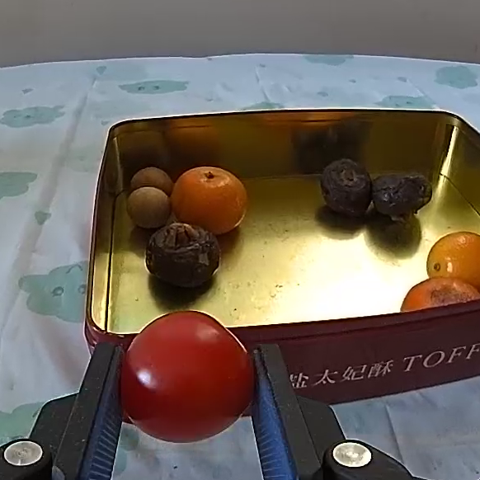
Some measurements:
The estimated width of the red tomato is 3.0 cm.
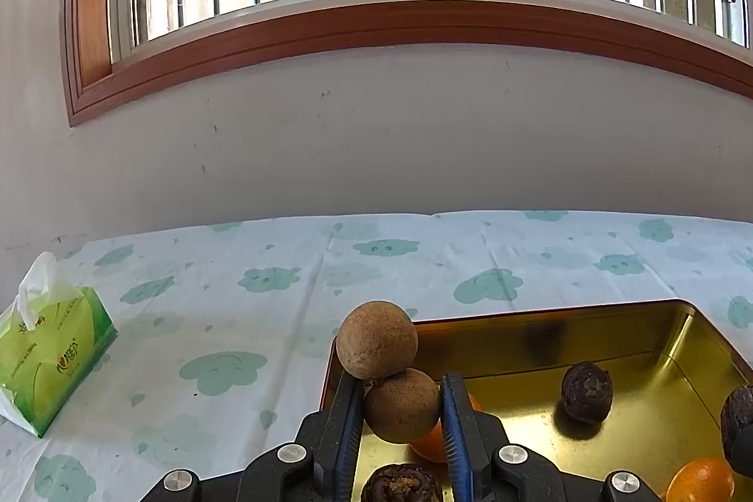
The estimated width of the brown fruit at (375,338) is 2.5 cm.
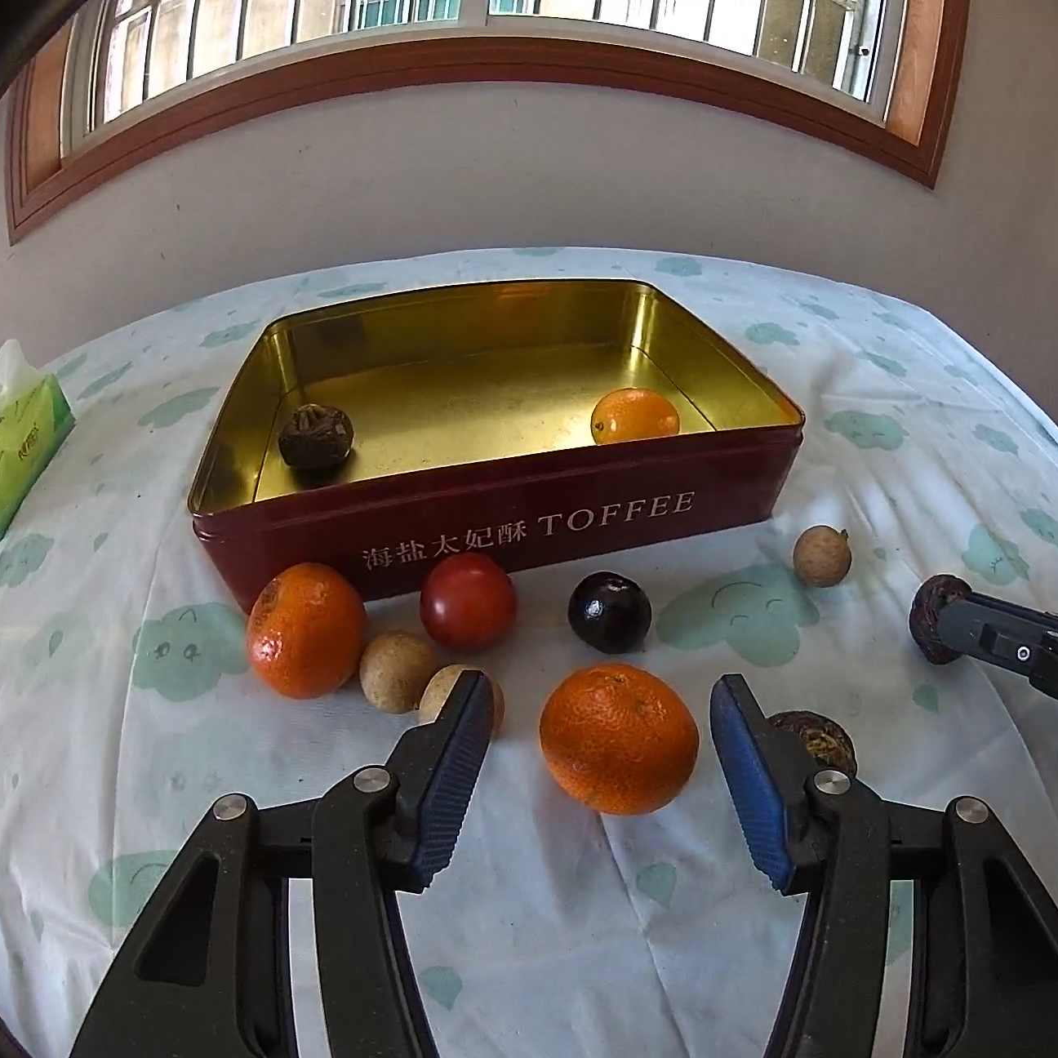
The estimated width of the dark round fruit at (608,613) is 2.7 cm.
